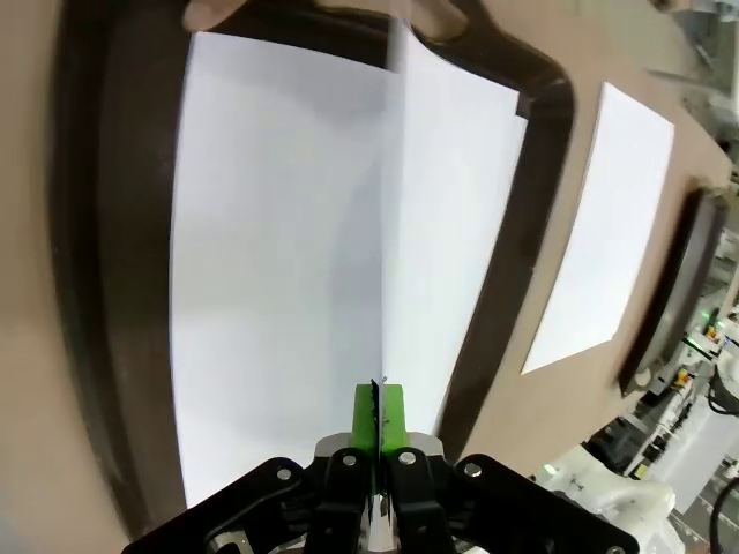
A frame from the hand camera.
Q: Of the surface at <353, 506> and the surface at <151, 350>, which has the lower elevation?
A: The surface at <151, 350> is lower.
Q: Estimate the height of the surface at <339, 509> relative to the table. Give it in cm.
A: It's 14.6 cm up.
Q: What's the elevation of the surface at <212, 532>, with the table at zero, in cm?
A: Its height is 13.8 cm.
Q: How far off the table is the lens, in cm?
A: The camera is at 18.8 cm.
